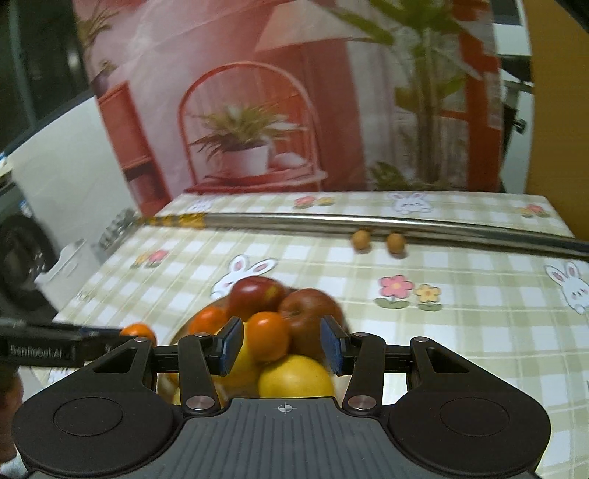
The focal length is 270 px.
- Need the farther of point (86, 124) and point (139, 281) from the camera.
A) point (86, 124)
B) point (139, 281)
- A
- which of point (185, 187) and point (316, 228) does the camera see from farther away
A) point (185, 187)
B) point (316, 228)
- A
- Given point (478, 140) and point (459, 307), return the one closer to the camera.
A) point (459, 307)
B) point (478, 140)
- A
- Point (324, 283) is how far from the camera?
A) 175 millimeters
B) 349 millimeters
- B
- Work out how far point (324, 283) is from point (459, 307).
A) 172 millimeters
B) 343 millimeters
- A
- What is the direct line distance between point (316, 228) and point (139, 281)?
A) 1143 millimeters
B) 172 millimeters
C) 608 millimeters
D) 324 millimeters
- D
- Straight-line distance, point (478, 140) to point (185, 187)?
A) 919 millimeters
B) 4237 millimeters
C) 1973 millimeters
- A
